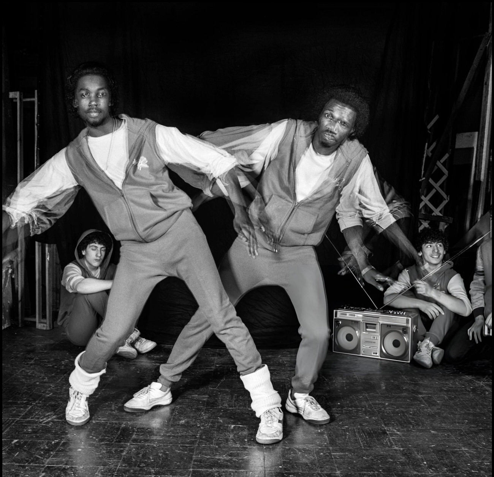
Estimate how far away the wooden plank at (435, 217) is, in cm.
449.6
